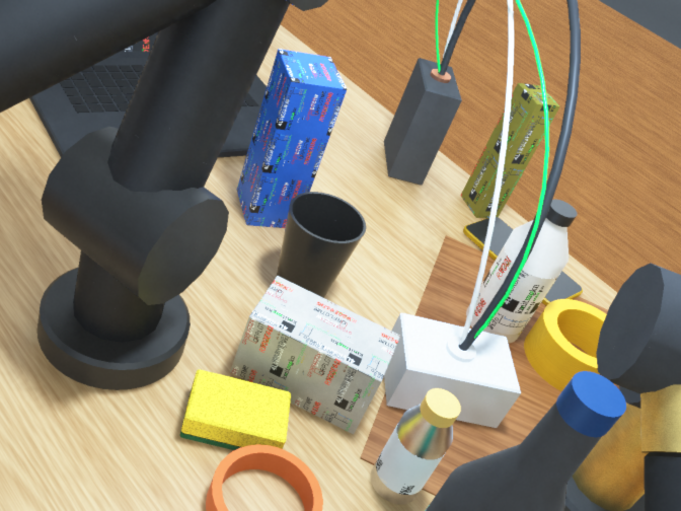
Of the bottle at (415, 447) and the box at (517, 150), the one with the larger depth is the box.
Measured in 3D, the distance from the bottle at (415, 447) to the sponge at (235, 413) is 15.5 centimetres.
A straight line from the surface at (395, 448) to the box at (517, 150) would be 50.9 centimetres long.
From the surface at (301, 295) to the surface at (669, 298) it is 34.5 centimetres.
